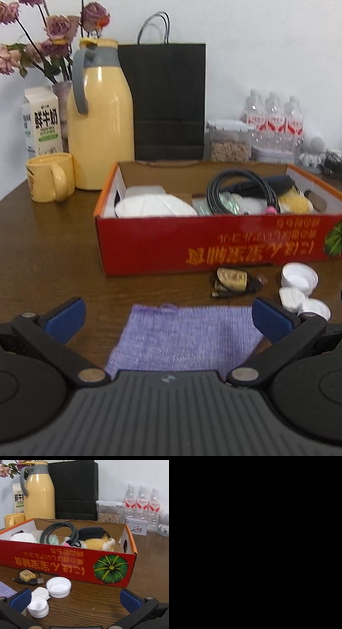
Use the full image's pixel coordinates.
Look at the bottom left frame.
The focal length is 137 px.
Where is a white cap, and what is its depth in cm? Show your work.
Position in the image: (58, 586)
Endpoints: (46, 587), (71, 587)
Apparent size = 71 - 46 = 25 px
Physical size ~ 4.2 cm
Distance from the camera = focal length * physical size / apparent size = 137 * 4.2 / 25 = 23.0 cm
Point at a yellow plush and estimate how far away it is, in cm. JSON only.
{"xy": [99, 542], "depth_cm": 28.5}
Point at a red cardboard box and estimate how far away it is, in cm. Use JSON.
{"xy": [60, 564], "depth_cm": 25.0}
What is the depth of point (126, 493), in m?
0.60
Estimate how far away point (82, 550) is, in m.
0.23
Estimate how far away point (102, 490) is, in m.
0.64
